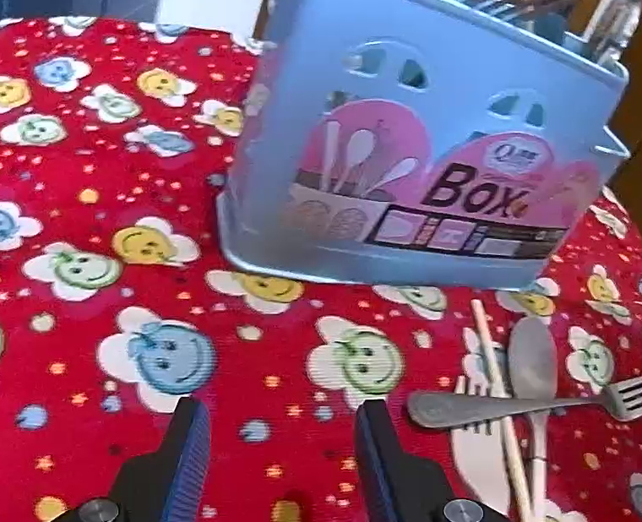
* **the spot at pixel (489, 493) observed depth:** 7 in.
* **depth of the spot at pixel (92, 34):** 14 in.
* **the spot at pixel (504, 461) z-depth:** 7 in.
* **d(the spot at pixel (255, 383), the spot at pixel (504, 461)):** 4 in.
